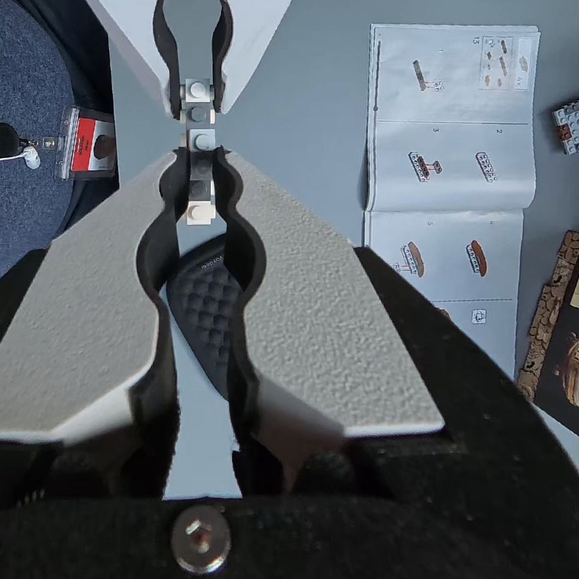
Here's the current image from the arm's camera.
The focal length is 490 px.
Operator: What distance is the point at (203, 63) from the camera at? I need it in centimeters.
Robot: The point at (203, 63) sits about 45.4 centimeters away.
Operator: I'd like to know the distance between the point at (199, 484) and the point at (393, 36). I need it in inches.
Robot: I'd say 20.8 inches.
